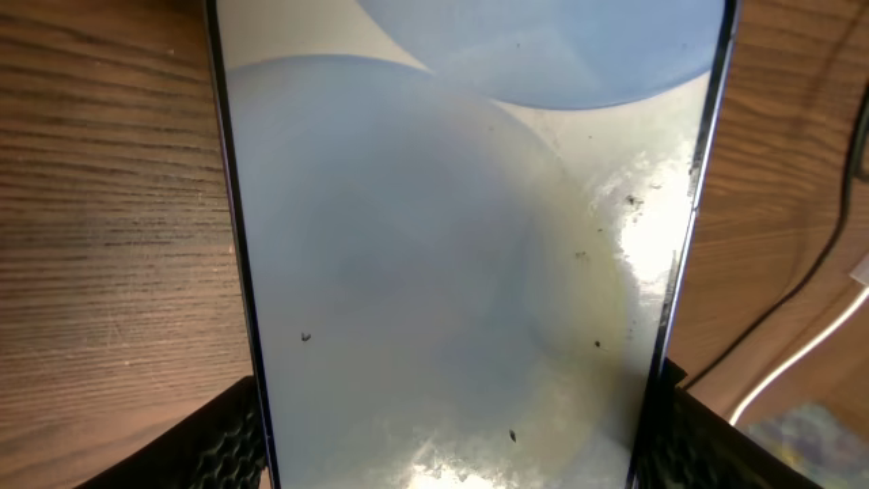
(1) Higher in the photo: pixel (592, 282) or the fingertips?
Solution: Pixel (592, 282).
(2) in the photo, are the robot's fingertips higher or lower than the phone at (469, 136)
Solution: Lower.
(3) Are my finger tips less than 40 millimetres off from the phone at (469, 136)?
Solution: No.
